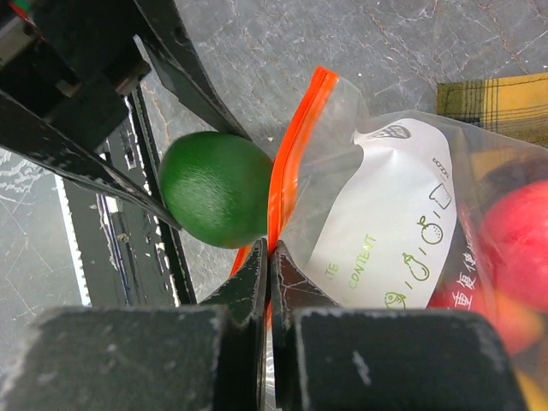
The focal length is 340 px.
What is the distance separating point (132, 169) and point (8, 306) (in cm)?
25.3

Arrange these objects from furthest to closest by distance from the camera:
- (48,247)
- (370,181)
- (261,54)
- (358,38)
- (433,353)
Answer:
1. (48,247)
2. (261,54)
3. (358,38)
4. (370,181)
5. (433,353)

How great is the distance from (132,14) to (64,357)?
0.187 m

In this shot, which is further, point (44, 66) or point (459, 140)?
point (459, 140)

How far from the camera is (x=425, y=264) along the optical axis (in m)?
0.138

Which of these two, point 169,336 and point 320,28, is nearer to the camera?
point 169,336

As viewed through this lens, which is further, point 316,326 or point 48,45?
point 48,45

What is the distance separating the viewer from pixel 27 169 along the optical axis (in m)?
0.415

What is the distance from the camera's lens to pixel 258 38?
321mm

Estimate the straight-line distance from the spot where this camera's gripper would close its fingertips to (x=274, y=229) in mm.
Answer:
15

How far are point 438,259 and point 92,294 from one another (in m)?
0.373

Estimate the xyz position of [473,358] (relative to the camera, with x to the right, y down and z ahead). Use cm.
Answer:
(1.8, 1.4, 3.0)

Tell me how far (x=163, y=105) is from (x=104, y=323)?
359mm

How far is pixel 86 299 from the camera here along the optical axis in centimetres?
38.2

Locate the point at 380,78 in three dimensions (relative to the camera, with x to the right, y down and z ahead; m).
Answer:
(0.091, -0.110, 0.284)

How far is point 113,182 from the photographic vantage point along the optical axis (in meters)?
0.177

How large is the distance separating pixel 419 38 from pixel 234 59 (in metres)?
0.169

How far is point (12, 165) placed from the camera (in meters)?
0.424

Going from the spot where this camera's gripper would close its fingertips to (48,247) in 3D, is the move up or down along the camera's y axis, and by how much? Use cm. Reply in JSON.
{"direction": "down", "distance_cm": 3.3}

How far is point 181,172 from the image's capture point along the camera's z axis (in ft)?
0.601

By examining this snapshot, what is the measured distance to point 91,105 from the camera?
18.8 centimetres

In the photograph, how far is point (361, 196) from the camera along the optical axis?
0.473ft

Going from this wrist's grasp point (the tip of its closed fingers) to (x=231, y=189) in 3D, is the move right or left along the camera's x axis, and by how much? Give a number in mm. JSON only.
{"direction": "left", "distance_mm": 20}

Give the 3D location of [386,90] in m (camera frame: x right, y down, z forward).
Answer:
(0.096, -0.099, 0.282)

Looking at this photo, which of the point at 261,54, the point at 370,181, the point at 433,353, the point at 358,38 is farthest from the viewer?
the point at 261,54

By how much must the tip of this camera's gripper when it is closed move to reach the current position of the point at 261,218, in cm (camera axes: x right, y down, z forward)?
(-0.5, -1.0, 3.5)

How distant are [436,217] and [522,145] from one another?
15.4cm
